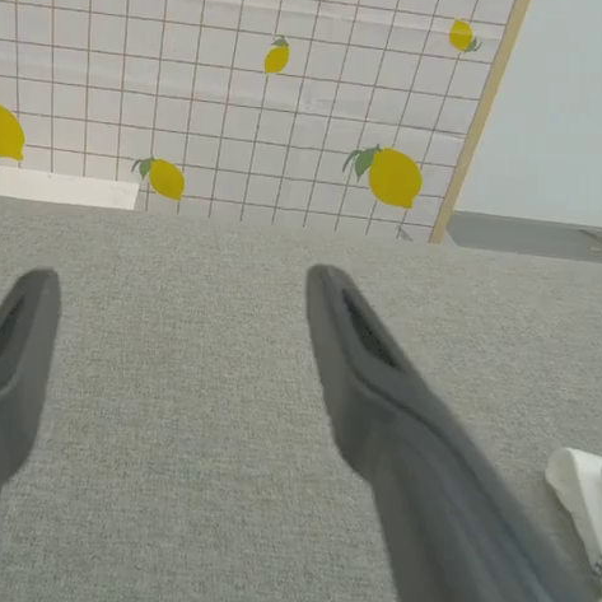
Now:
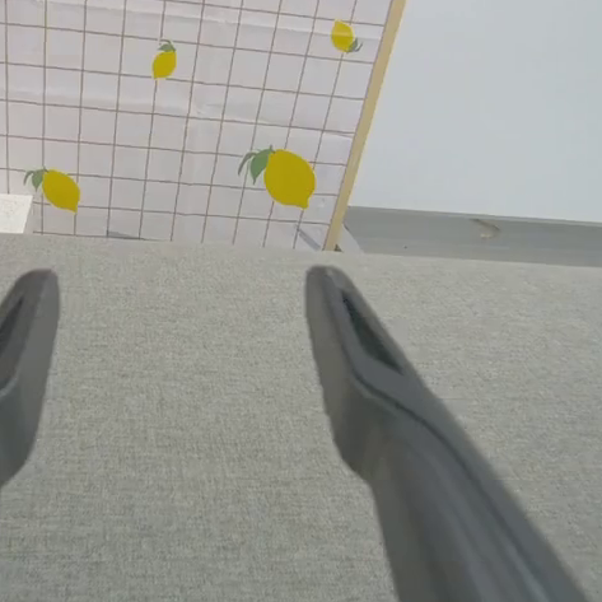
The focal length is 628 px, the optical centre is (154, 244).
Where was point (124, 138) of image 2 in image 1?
[231, 131]
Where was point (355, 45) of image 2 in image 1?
[474, 44]
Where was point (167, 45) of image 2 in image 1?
[281, 40]
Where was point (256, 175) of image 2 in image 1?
[360, 172]
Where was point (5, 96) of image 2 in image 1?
[121, 86]
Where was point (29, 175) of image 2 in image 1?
[138, 163]
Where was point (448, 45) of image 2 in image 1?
[570, 47]
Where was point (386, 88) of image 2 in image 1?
[500, 90]
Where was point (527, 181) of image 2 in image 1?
out of view
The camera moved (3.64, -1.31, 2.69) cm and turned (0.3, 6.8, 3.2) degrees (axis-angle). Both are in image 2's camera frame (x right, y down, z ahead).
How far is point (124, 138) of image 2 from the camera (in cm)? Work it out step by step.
In image 1: (231, 131)
Lens distortion: small
Without the rotation = (231, 131) rotated by (-0.3, -6.8, -3.2) degrees = (150, 133)
Disparity in x = 150 − 124 = 26 px
Pixels from centre = 150 − 154 = -4 px
Depth = (focal length × move right − pixels from centre × move ahead) / disparity = (628 × 3.64 − (-4) × 2.69) / 26 = (2285.92 − (-10.76)) / 26 = 2296.68 / 26 = 88.3 cm
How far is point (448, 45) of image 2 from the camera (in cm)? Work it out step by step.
In image 1: (570, 47)
Lens distortion: too large to triangulate
Depth ≈ 102.7 cm
